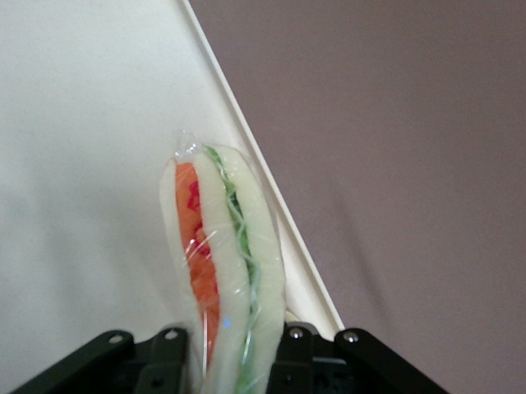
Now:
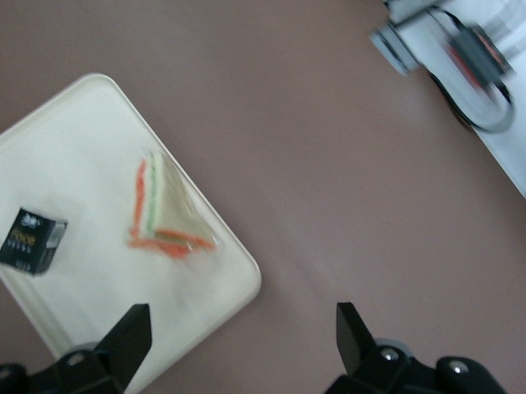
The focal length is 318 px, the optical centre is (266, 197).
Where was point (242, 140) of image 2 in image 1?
[396, 150]
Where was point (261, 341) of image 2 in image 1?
out of view
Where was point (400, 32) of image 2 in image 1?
out of view
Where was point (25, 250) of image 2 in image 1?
out of view
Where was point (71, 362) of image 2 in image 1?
on the gripper
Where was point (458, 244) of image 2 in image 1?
out of view
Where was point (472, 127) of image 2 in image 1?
out of view
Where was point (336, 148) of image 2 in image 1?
out of view
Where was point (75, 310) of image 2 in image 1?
out of view
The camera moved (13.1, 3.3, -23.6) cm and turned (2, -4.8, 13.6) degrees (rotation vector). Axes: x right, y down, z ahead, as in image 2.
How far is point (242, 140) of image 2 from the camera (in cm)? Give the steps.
Match in image 1: (396, 150)
Lens distortion: small
With the camera's turn undone = (396, 150) rotated by (-2, 4.8, -13.6) degrees = (413, 126)
Parallax in x = 413 - 242 = 171 px
Pixels from centre = 413 - 266 = 147 px
Depth = (focal length * move right - pixels from centre * move ahead) / parallax = (318 * 13.1 - 147 * (-23.6)) / 171 = (4165.8 - (-3469.2)) / 171 = 7635 / 171 = 44.6 cm
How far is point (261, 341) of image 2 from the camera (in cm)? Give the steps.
Match in image 1: out of view, so can't triangulate
Depth ~ 41.1 cm
